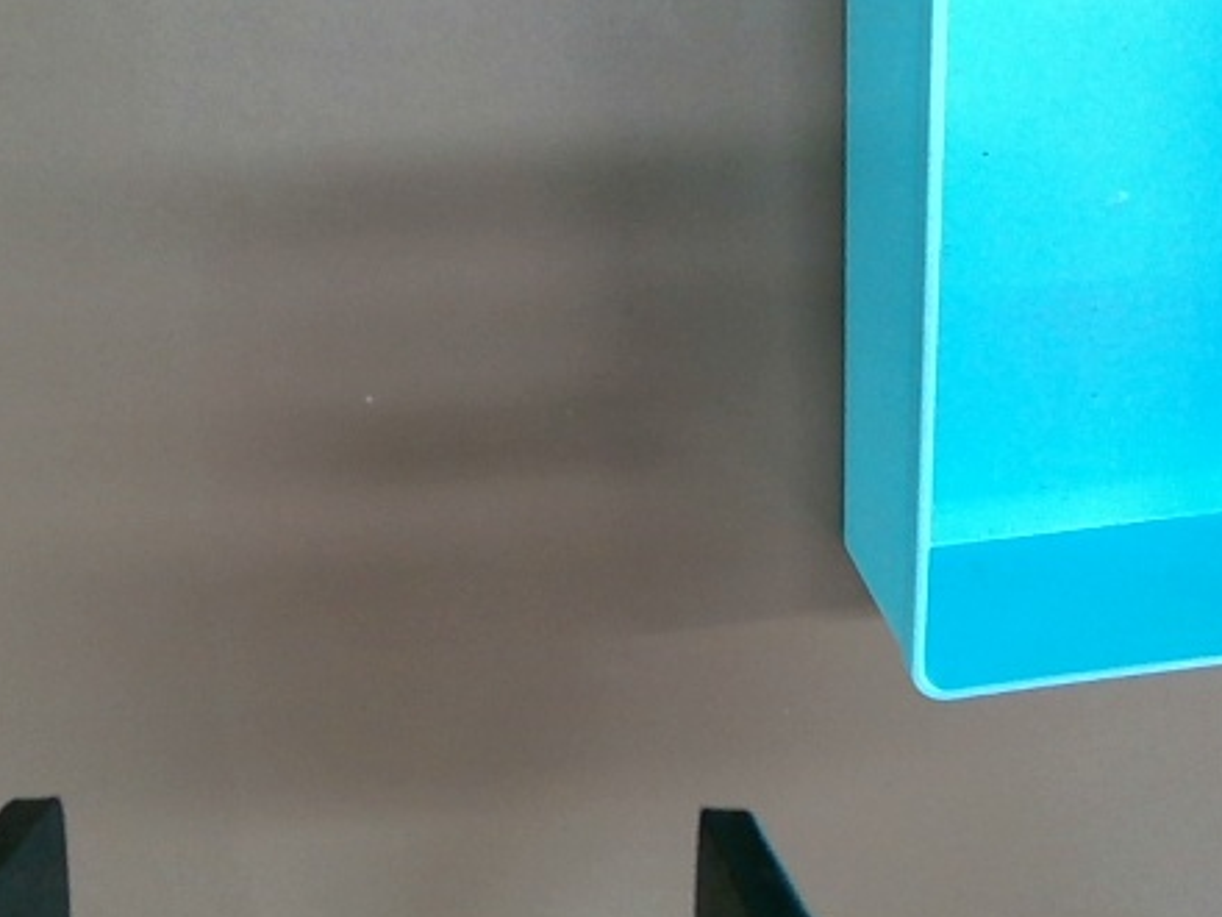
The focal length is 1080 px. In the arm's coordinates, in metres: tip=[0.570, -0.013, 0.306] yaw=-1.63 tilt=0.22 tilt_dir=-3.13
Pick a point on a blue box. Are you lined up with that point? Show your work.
Blue box: at (1095, 168)
Spot straight below the gripper: (415, 348)
Offset right in the image ≈ 0.277 m
Offset up in the image ≈ 0.071 m
Image right, in the arm's axes = (cos(yaw), sin(yaw)) = (cos(-1.63), sin(-1.63)) = (-0.059, -0.998)
Image up, in the arm's axes = (-sin(yaw), cos(yaw)) = (0.998, -0.059)
Move = offset right · image right + offset up · image up = 0.277 · (-0.059, -0.998) + 0.071 · (0.998, -0.059) = (0.055, -0.281) m
New position = tip + move = (0.570, -0.013) + (0.055, -0.281) = (0.625, -0.294) m
Length of the move = √(0.055² + (-0.281)²) = 0.286 m
Lined up (within 0.02 m)? 0.286 ≥ 0.02, so no
